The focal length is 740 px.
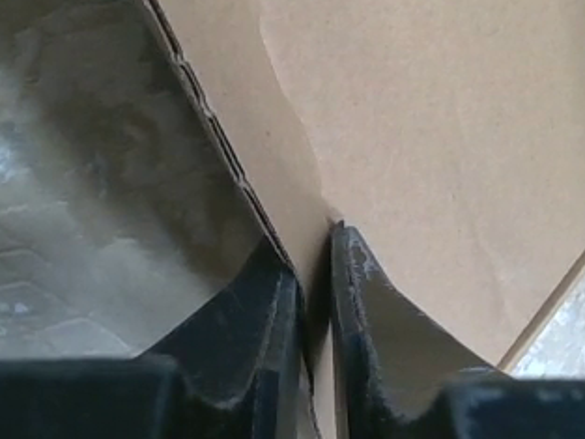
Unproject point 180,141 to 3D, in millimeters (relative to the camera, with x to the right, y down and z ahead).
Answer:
(-26, -18, 170)

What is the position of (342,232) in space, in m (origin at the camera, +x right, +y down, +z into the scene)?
(0.009, 0.002, 0.138)

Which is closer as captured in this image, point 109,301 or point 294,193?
point 294,193

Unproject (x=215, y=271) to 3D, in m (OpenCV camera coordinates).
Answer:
(-0.019, 0.013, 0.186)

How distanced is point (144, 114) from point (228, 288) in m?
0.07

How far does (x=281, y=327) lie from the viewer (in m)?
0.10

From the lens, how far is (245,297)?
10.4 centimetres

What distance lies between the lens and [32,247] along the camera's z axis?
15.5 cm

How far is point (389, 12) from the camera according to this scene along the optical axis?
149 mm

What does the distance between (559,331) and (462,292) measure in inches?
5.03

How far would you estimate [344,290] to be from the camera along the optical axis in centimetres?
11.1

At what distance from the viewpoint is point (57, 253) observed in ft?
0.52

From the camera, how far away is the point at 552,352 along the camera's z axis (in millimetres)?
300

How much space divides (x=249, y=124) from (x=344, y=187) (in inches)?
1.36

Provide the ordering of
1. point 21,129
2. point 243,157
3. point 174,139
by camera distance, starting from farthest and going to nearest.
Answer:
1. point 174,139
2. point 21,129
3. point 243,157

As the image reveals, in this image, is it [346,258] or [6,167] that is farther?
[6,167]

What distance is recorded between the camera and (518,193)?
19.9cm

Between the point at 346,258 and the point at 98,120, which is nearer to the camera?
the point at 346,258

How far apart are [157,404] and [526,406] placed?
1.9 cm

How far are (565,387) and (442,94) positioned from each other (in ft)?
0.46

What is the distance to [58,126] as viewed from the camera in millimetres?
152

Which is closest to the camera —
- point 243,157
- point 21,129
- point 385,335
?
point 385,335

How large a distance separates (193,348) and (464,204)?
0.11 m
